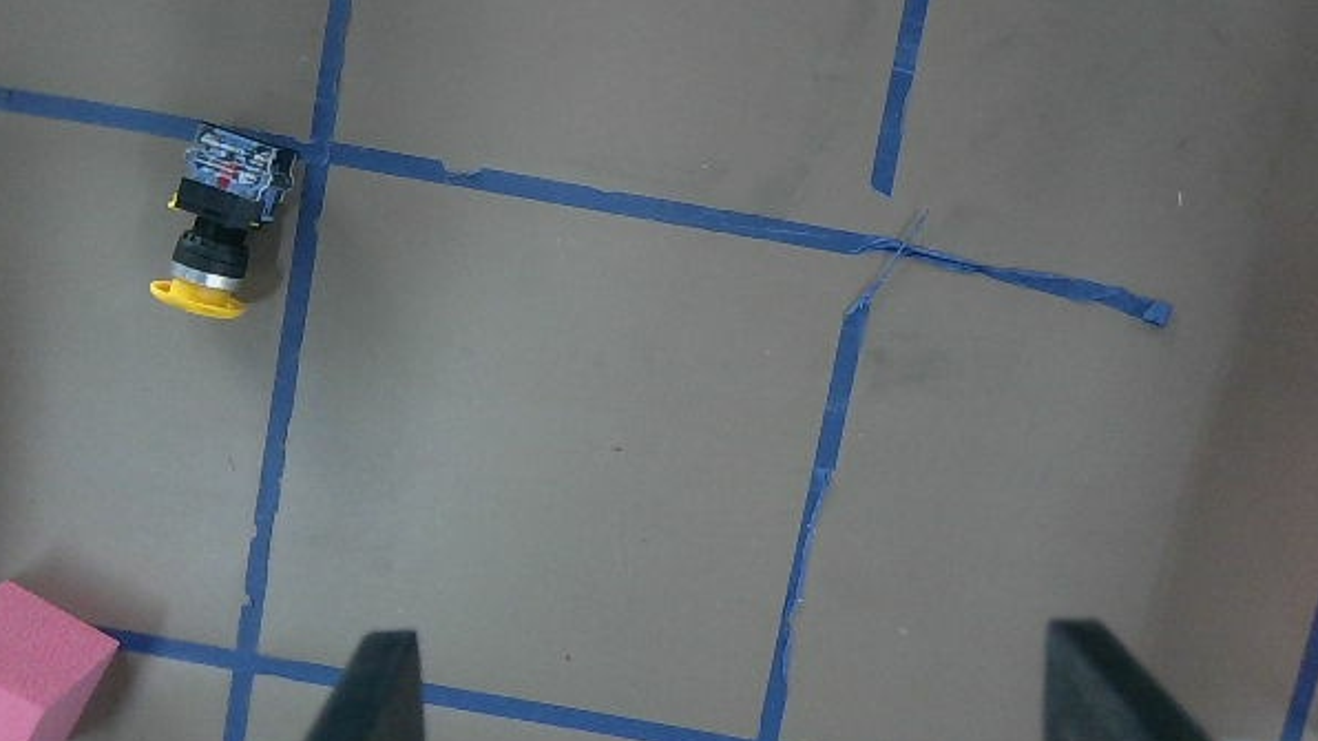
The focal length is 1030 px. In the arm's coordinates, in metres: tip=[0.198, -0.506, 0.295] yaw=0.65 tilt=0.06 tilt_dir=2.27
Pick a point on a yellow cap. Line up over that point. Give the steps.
Yellow cap: pixel (175, 293)
Going straight down, the gripper lands at: (685, 385)
Offset right in the image ~ -0.209 m
Offset up in the image ~ 0.046 m
Image right, in the arm's axes = (cos(yaw), sin(yaw)) = (cos(0.65), sin(0.65)) = (0.796, 0.605)
Image up, in the arm's axes = (-sin(yaw), cos(yaw)) = (-0.605, 0.796)
Move = offset right * image right + offset up * image up = -0.209 * (0.796, 0.605) + 0.046 * (-0.605, 0.796) = (-0.194, -0.090) m
Goal = tip + move = (0.198, -0.506) + (-0.194, -0.090) = (0.004, -0.596) m
Distance to move = sqrt((-0.194)**2 + (-0.090)**2) = 0.214 m
Already lined up (within 0.02 m)? 0.214 >= 0.02, so no
